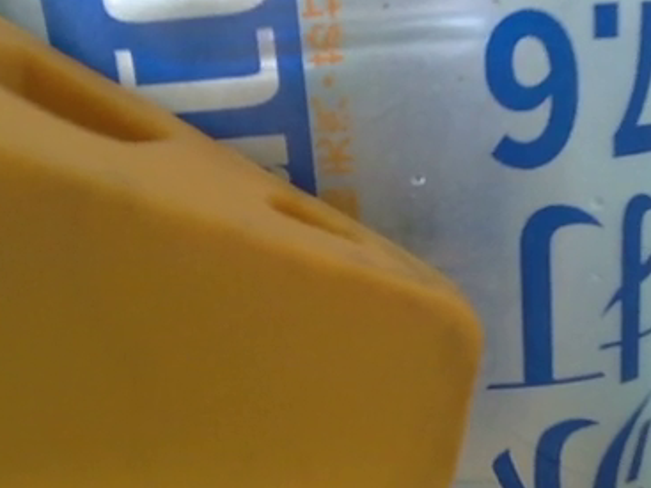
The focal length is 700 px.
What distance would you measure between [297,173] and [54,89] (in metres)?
0.017

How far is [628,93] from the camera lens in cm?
4.8

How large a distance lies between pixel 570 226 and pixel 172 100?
0.098ft

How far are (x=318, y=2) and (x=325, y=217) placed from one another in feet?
0.049

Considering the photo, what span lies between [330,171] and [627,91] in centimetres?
2.2

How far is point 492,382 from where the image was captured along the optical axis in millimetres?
52

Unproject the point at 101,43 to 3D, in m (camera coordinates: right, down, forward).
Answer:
(-0.016, -0.014, 0.051)

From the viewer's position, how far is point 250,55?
5.0 centimetres

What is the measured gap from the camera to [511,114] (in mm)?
48

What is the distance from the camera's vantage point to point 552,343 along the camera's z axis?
2.00 inches

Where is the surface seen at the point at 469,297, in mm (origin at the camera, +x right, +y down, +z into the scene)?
(11, 4, 51)

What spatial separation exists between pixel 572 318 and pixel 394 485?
0.018 meters

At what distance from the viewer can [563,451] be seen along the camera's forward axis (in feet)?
0.172

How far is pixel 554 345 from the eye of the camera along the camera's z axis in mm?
51

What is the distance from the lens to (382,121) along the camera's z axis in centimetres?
5.0

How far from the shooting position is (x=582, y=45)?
0.155 ft

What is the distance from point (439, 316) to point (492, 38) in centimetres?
2.0

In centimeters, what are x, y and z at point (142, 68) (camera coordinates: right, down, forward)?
(-1.3, -1.2, 5.1)
